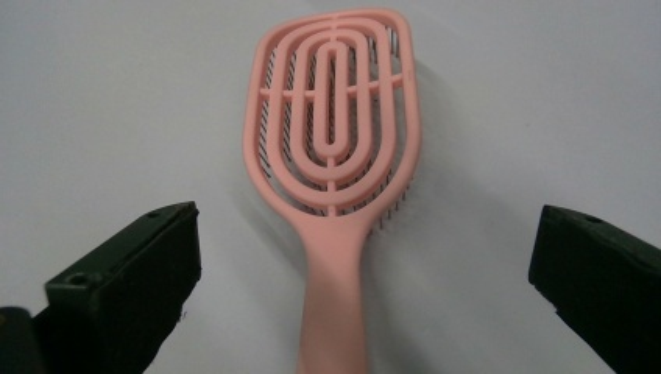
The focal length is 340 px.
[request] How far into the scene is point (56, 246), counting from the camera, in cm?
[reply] 16.3 cm from the camera.
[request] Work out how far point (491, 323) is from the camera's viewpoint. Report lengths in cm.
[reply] Point (491, 323) sits about 13.5 cm away.
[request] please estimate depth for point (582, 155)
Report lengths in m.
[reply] That's 0.161 m.
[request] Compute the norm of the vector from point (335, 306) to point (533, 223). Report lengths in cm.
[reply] Approximately 9.7 cm.
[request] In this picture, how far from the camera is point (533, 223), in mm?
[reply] The depth is 150 mm.
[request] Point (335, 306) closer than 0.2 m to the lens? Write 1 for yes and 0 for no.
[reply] 1
